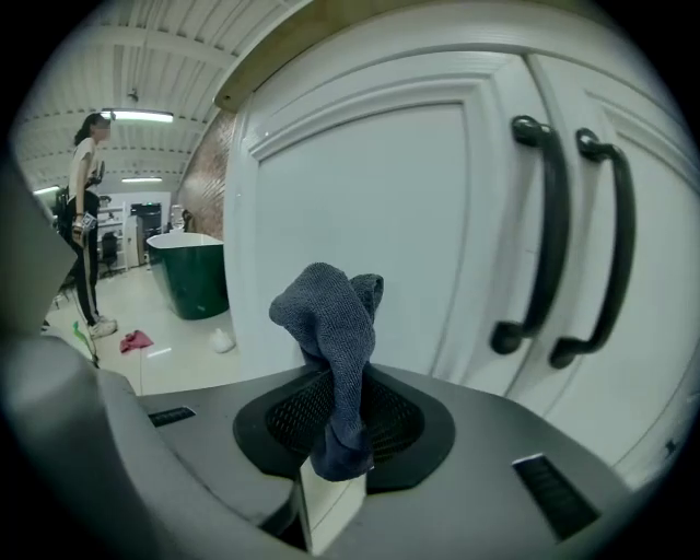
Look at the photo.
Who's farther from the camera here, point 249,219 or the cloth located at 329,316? point 249,219
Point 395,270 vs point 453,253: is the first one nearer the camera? no
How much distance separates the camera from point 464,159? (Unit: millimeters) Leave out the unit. 69
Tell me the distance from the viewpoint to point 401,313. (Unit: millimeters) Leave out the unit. 106
